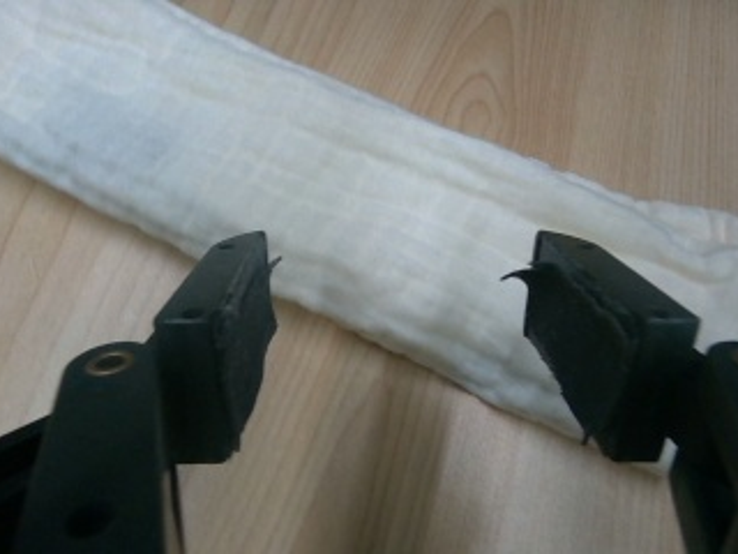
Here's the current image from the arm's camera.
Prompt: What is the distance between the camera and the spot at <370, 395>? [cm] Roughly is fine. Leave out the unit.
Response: 13

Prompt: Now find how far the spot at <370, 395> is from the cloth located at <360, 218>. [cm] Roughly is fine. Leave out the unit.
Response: 5

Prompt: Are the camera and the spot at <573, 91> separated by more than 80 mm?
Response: yes

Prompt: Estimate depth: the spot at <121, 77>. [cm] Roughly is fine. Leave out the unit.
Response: 17

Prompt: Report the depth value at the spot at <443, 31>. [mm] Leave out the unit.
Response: 192

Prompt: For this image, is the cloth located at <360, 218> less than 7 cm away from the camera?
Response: no

